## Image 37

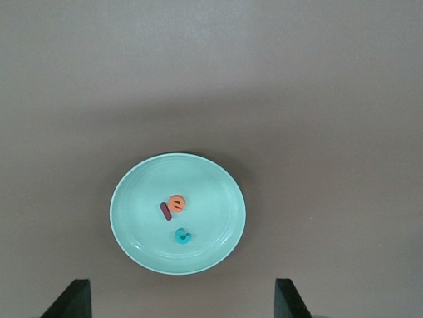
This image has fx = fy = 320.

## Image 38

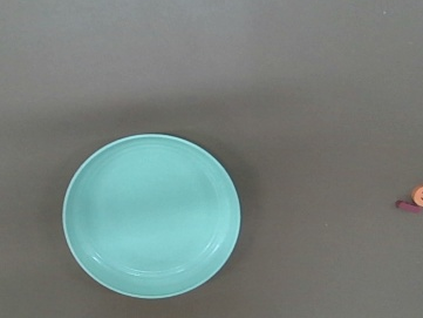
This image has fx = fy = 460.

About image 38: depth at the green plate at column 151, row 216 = 20.4 inches
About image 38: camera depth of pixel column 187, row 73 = 19.3 inches
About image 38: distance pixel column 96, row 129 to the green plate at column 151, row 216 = 4.6 inches
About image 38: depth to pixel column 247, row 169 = 20.7 inches
